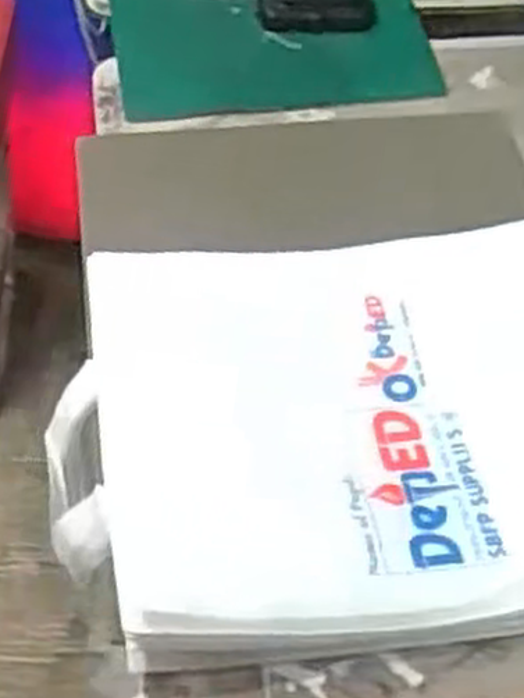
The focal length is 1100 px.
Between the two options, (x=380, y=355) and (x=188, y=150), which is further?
(x=188, y=150)

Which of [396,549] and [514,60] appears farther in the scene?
[514,60]

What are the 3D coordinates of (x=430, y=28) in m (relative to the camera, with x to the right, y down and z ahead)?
(0.160, -0.305, 1.042)

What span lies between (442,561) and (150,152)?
1.497 ft

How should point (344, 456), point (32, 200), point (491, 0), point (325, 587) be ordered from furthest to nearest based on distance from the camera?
point (32, 200)
point (491, 0)
point (344, 456)
point (325, 587)

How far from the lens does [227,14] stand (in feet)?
3.45

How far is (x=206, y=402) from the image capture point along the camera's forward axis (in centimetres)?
74.9

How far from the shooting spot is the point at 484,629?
2.257 feet

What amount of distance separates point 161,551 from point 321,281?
24.9cm

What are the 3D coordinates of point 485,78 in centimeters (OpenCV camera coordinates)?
(20.9, -25.4, 103.2)

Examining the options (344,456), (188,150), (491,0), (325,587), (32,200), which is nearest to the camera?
(325,587)

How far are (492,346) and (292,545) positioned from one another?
218 mm

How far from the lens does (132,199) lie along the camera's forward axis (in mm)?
995

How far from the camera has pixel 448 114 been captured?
1.00 metres

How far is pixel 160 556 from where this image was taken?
0.67 meters

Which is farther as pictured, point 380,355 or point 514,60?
point 514,60

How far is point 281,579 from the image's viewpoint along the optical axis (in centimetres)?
67.1

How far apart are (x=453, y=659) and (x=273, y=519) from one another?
141 mm

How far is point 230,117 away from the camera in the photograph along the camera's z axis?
96.1 cm

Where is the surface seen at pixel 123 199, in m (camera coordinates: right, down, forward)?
(-0.128, -0.137, 0.996)

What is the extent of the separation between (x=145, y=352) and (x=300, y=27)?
42.8 centimetres

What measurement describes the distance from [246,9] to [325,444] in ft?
1.63

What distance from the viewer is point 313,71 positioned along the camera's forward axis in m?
1.04
